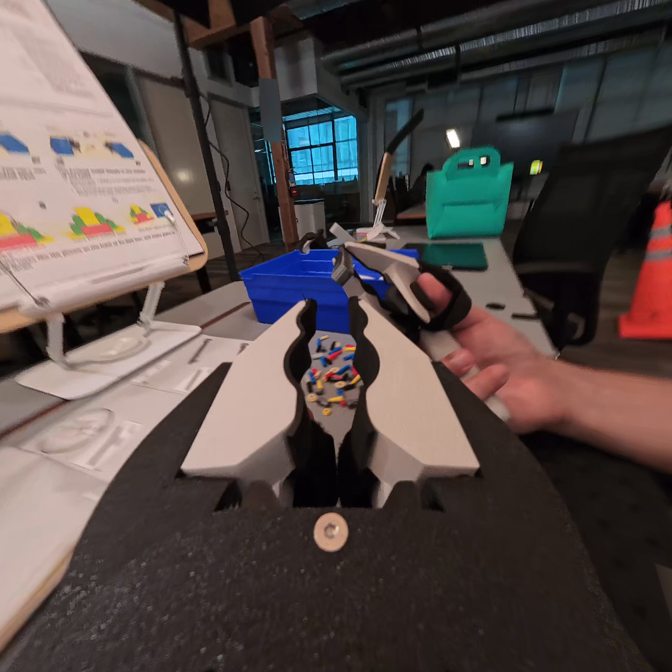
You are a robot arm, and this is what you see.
I'm trying to figure out how much farther back pixel (68, 113) is than pixel (445, 379). Any idea?
Answer:
30.4 cm
What's the depth of pixel (123, 451) in this frame?
Answer:
27.9 cm
At what distance from the camera does pixel (645, 238) appear?
Answer:
360.9 cm
What depth does the camera see pixel (384, 381) at?
Answer:
8.7 cm
